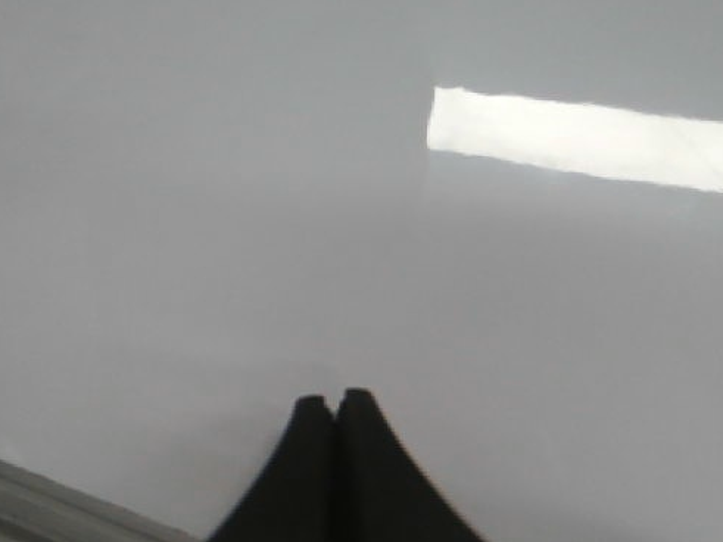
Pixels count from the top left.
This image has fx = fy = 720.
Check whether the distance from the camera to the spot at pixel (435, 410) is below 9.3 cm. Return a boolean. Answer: False
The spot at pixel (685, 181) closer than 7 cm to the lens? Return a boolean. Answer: False
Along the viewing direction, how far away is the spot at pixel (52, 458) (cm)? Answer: 15.3 cm
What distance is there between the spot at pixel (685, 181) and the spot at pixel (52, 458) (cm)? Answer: 14.4 cm
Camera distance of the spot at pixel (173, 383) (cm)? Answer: 15.5 cm
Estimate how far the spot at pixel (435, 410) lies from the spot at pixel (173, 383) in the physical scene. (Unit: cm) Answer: 5.6 cm
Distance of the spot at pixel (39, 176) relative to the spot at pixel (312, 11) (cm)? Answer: 7.5 cm
